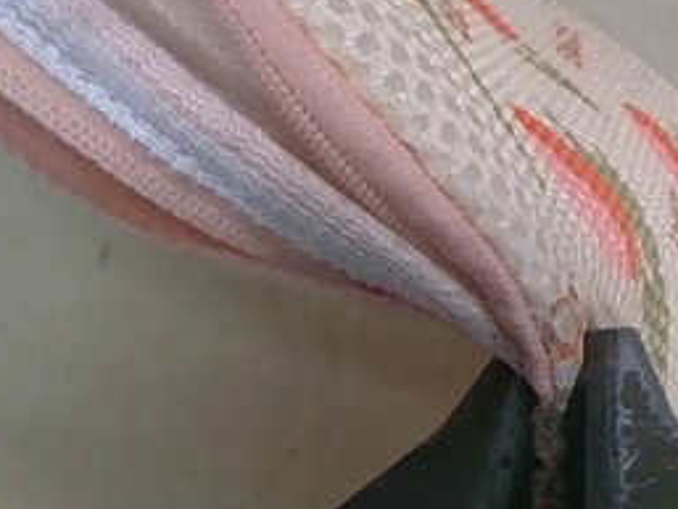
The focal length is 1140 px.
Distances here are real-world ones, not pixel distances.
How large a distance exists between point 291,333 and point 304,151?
15.8 cm

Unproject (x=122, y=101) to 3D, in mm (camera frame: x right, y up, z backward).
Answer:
(-23, 17, -135)

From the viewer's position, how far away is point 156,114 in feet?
0.439

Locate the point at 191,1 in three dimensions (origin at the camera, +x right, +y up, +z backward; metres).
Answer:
(-0.016, 0.028, -0.131)

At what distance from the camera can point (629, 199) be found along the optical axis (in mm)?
165

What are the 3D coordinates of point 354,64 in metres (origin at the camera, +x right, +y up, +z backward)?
(0.002, 0.021, -0.127)

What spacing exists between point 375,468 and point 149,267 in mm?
72

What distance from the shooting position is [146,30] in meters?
0.133

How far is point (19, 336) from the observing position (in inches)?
10.72

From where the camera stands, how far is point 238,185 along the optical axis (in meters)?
0.135

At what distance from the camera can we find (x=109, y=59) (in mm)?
134

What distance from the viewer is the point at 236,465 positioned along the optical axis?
0.925ft

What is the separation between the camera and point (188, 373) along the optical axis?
280 millimetres

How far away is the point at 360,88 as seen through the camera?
12.6 centimetres
